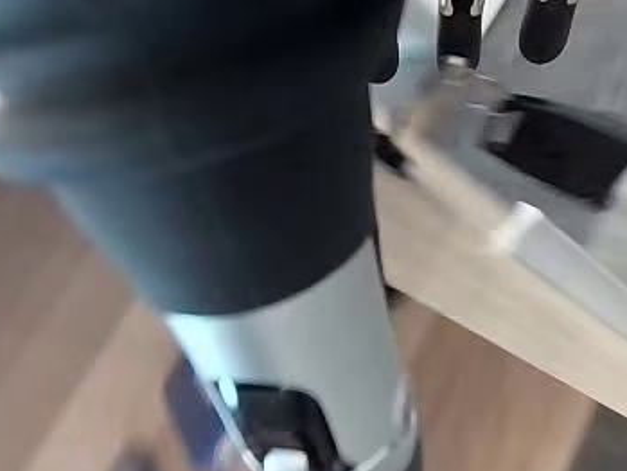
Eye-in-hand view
Question: Measure how far the surface at <146, 166> and the surface at <313, 146> are from each other. Reply in plain English.
Answer: My estimate is 1.6 centimetres.

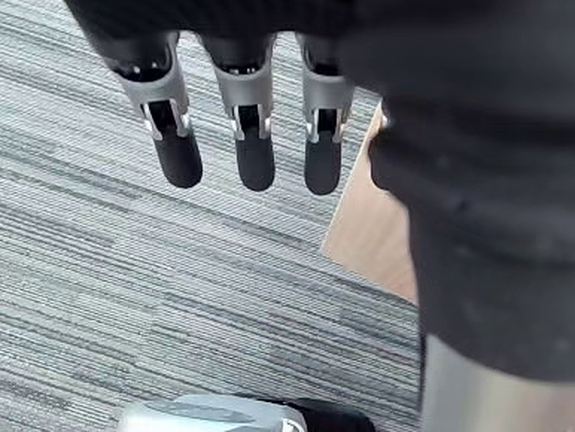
Question: Measure how far the surface at <231, 182> and the surface at <432, 297> are from each other. Reply in plain English.
Answer: My estimate is 62.2 centimetres.

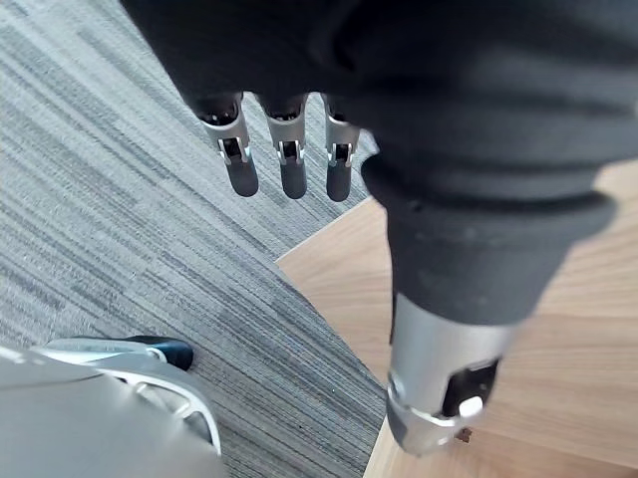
Question: Measure how far the carpet at <100, 218> and the surface at <236, 235> are from each other. Reply in plain English.
Answer: My estimate is 23.4 centimetres.

